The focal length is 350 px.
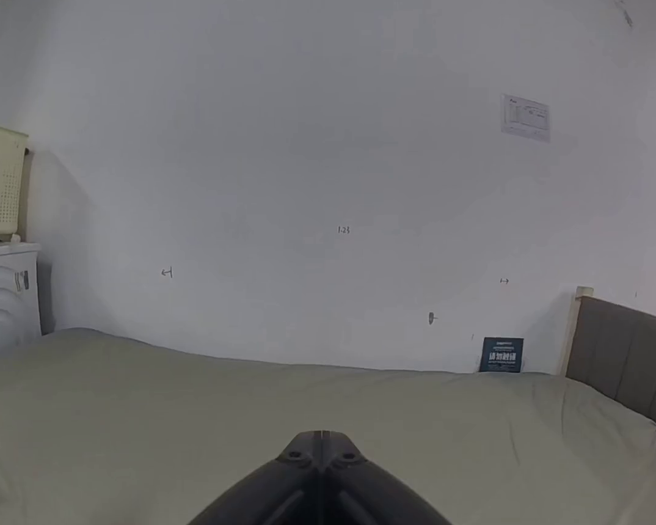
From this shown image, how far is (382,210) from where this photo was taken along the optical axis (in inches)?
46.27

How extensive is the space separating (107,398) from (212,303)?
0.548 metres

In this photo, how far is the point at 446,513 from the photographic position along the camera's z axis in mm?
449

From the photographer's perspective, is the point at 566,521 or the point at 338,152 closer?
the point at 566,521

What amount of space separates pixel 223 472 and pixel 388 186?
0.985m

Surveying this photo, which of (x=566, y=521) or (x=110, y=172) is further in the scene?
(x=110, y=172)

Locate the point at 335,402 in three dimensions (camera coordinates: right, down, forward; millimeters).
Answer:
(20, 365, 859)

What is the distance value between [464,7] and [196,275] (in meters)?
1.506

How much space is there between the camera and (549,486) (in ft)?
1.585

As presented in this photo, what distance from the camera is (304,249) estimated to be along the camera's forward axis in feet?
3.902

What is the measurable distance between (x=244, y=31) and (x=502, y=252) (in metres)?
1.287

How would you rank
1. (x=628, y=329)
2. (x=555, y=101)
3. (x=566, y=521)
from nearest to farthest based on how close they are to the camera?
(x=566, y=521), (x=628, y=329), (x=555, y=101)

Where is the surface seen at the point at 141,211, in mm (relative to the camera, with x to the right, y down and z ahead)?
(-711, -204, 1201)

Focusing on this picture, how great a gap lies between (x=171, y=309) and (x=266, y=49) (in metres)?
1.043

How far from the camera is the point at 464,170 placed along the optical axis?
1158 millimetres

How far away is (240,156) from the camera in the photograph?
1179 mm

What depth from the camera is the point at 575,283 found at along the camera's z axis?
1.161 meters

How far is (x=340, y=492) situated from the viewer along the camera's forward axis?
0.073 m

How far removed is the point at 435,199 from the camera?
1168mm

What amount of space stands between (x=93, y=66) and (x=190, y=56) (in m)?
0.504

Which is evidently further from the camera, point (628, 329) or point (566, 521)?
point (628, 329)

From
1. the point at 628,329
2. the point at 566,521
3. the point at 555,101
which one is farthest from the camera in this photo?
the point at 555,101

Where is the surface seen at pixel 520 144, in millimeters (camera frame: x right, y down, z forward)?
(722, -453, 1143)
